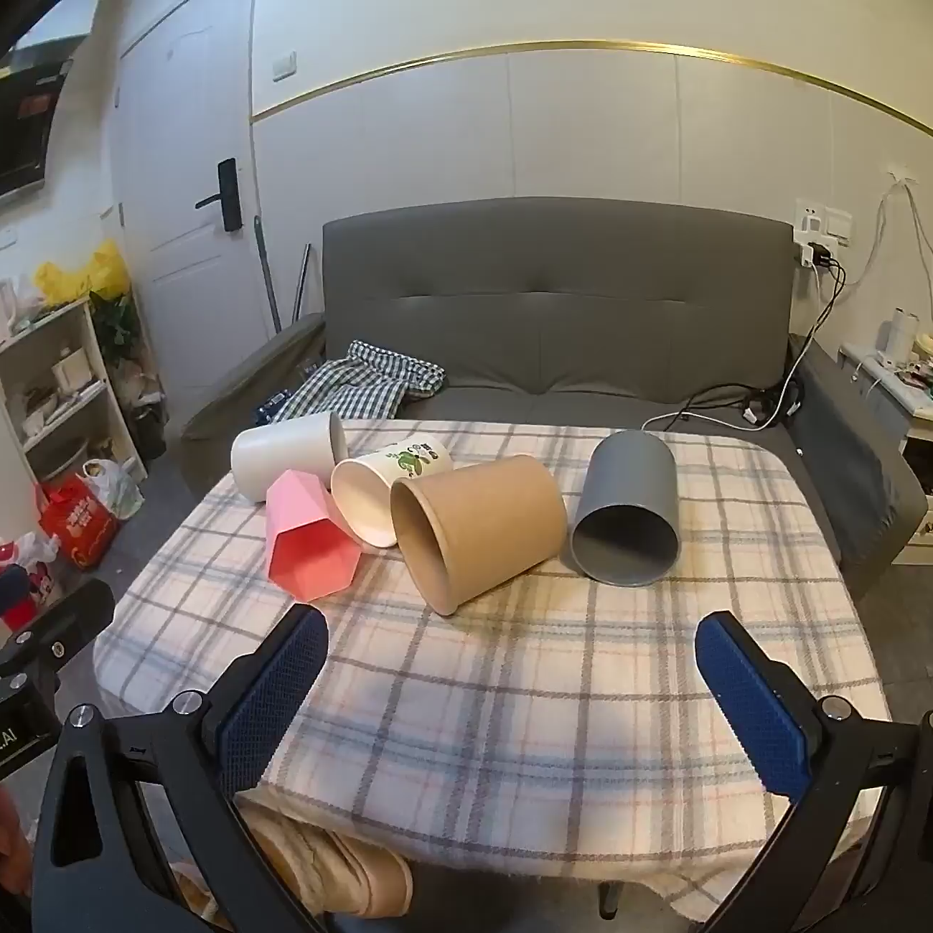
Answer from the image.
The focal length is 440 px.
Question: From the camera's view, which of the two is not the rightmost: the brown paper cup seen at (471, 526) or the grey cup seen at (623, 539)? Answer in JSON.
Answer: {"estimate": "the brown paper cup"}

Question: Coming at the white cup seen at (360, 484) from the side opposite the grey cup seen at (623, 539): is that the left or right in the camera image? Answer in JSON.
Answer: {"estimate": "left"}

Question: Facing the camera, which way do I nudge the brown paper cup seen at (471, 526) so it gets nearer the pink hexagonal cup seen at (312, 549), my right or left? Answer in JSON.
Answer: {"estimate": "right"}

